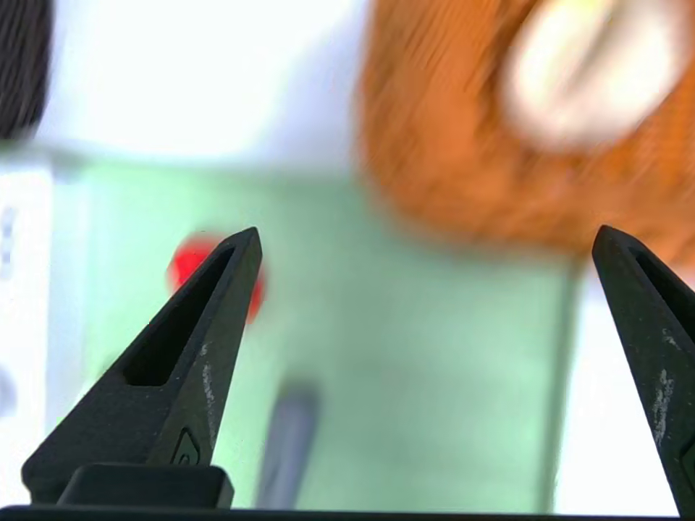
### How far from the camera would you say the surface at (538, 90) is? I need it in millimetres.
190

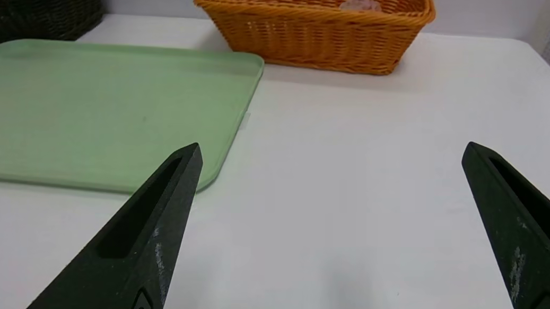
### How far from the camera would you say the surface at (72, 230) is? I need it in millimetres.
262

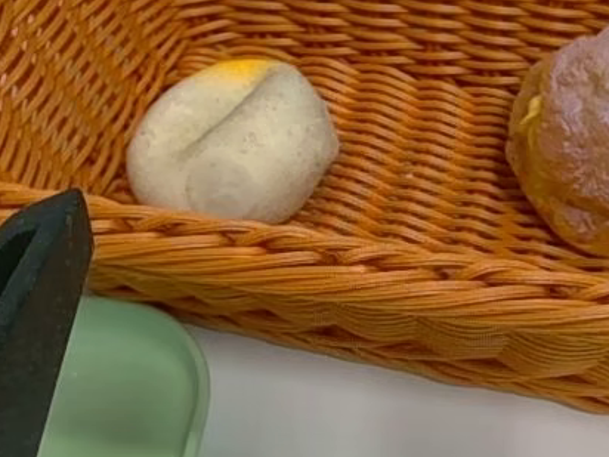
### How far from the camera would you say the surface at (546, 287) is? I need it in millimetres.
214

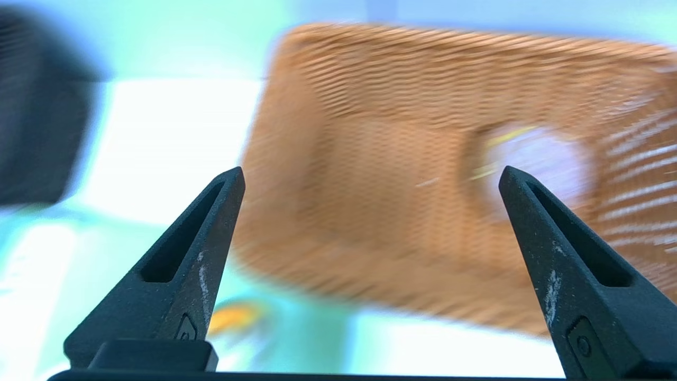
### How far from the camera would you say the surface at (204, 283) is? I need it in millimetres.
90

